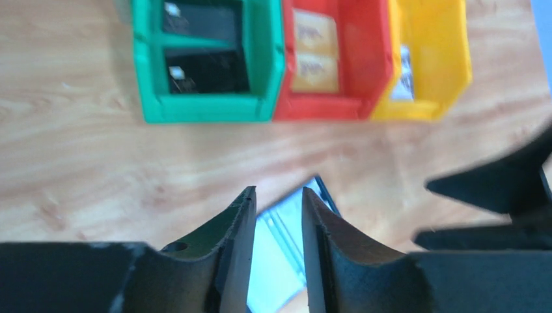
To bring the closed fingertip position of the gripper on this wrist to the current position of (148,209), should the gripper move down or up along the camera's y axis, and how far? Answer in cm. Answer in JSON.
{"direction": "down", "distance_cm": 3.2}

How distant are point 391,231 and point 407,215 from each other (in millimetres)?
34

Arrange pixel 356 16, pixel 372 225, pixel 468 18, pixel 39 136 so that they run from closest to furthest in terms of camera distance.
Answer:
1. pixel 39 136
2. pixel 356 16
3. pixel 372 225
4. pixel 468 18

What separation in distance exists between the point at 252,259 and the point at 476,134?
398mm

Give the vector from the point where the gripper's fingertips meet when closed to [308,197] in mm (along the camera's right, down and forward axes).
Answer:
(14, 0, -22)

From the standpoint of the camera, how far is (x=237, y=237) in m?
0.083

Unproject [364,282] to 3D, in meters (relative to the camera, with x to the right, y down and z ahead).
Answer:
(0.014, 0.020, 0.046)

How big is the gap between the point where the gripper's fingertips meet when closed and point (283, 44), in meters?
0.154

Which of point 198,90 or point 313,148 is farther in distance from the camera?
point 313,148

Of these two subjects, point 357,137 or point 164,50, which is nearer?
point 164,50

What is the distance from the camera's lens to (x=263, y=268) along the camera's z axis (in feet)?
1.000

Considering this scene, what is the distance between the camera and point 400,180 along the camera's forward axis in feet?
1.264

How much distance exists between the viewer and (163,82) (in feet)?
0.912

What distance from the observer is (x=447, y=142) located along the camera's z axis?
0.421 metres

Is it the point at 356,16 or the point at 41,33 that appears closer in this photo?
the point at 41,33

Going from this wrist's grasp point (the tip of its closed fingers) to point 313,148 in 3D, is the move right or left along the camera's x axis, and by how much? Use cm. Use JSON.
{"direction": "right", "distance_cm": 4.0}

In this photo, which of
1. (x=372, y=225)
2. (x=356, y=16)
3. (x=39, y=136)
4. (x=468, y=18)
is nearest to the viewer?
(x=39, y=136)

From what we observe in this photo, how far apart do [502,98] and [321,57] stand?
0.349 meters

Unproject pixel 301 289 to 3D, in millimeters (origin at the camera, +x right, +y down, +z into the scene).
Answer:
(24, 149, 321)

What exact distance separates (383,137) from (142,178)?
0.296m

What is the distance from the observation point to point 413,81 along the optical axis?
0.393m

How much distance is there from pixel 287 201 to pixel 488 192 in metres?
0.199

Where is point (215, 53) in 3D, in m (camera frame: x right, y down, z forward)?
(-0.071, -0.114, 0.303)

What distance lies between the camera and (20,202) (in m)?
0.240

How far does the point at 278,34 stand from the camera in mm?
247

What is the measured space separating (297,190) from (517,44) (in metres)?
0.494

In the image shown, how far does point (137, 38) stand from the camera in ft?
0.680
